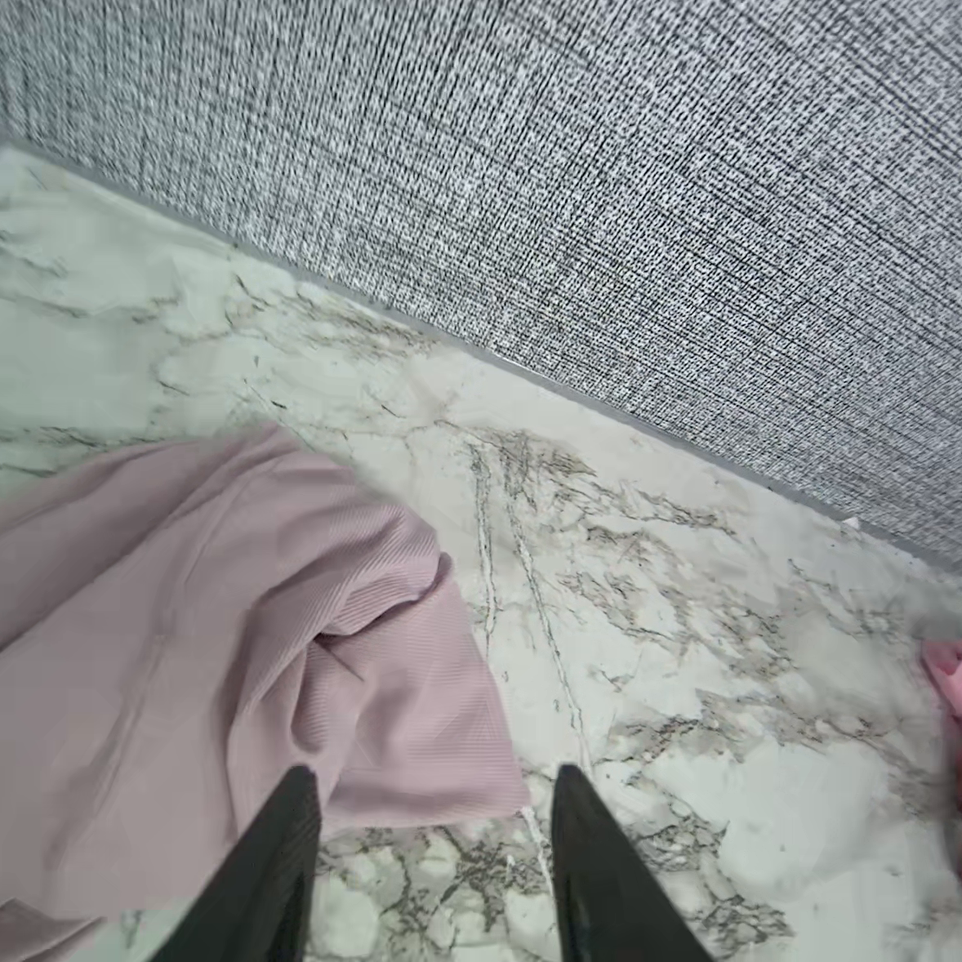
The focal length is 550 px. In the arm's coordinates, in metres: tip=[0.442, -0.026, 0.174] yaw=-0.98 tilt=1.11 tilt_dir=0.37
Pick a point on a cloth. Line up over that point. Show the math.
Cloth: at (198, 620)
Going straight down, the gripper lands at: (257, 849)
Gap right in the image: about -0.041 m
Gap up in the image: about 0.065 m
Image right, in the arm's axes = (cos(yaw), sin(yaw)) = (cos(-0.98), sin(-0.98)) = (0.557, -0.830)
Image up, in the arm's axes = (-sin(yaw), cos(yaw)) = (0.830, 0.557)
Move = gap right * image right + gap up * image up = -0.041 * (0.557, -0.830) + 0.065 * (0.830, 0.557) = (0.031, 0.070) m
Goal = tip + move = (0.442, -0.026) + (0.031, 0.070) = (0.473, 0.044) m
Distance to move = sqrt(0.031^2 + 0.070^2) = 0.077 m
Lined up to begin with (within 0.02 m)? 0.077 >= 0.02, so no
